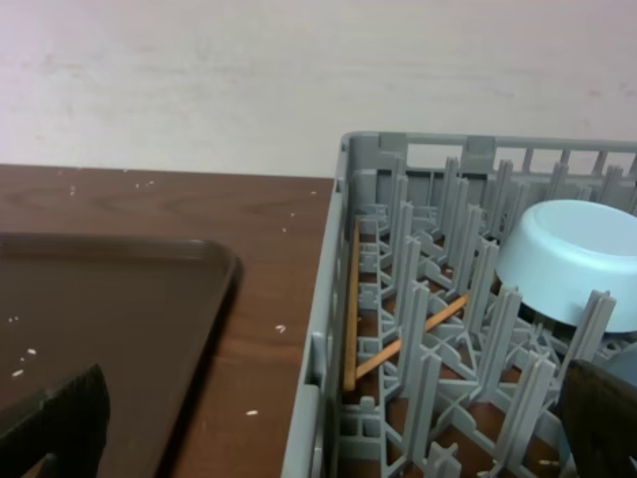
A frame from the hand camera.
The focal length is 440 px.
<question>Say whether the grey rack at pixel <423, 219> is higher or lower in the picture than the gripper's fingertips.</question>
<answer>The grey rack at pixel <423, 219> is higher in the picture.</answer>
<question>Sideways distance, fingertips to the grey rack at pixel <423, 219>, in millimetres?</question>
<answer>The lateral move that lines the hand up with the grey rack at pixel <423, 219> is 93 mm to the right.</answer>
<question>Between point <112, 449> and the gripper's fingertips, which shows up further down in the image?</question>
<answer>In the image, point <112, 449> appears further down.</answer>
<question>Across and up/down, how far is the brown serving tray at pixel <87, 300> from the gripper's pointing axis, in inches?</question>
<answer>In the tool frame, pointing the fingers straight at the brown serving tray at pixel <87, 300> calls for a shift of 8.5 in to the left and 5.3 in down.</answer>
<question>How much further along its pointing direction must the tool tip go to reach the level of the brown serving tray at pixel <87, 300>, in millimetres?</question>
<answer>The brown serving tray at pixel <87, 300> lies ahead of the gripper tips, along the gripper axis, by 249 mm.</answer>
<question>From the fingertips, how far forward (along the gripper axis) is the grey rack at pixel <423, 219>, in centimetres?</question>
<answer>Only counting the approach direction, the grey rack at pixel <423, 219> is forward of the fingertip plane by 37.8 cm.</answer>
